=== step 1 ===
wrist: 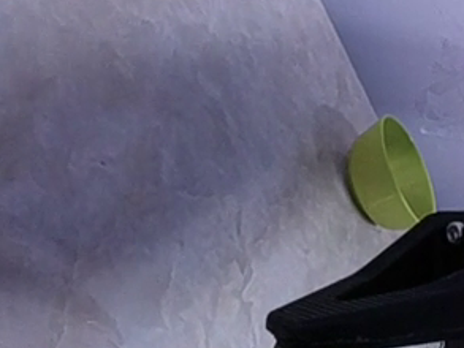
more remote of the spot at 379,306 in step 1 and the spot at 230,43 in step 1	The spot at 230,43 in step 1
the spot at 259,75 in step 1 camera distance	44.5 centimeters
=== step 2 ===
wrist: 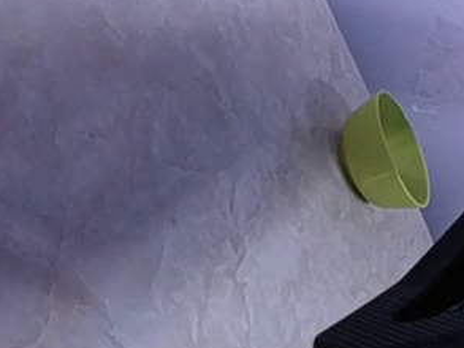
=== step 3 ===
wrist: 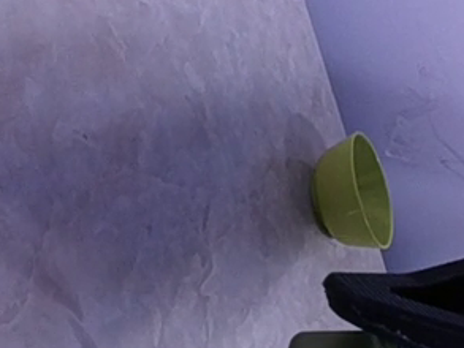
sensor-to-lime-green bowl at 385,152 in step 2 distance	44.6 centimeters
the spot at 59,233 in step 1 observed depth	23.9 centimeters
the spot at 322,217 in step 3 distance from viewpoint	50.2 centimeters
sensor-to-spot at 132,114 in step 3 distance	31.2 centimeters
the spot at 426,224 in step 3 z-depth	73.1 centimeters
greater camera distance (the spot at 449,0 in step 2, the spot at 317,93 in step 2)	The spot at 449,0 in step 2
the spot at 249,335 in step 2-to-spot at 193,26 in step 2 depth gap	6.6 centimeters
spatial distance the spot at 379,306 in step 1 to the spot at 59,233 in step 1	17.1 centimeters
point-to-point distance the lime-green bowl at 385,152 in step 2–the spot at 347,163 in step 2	4.1 centimeters
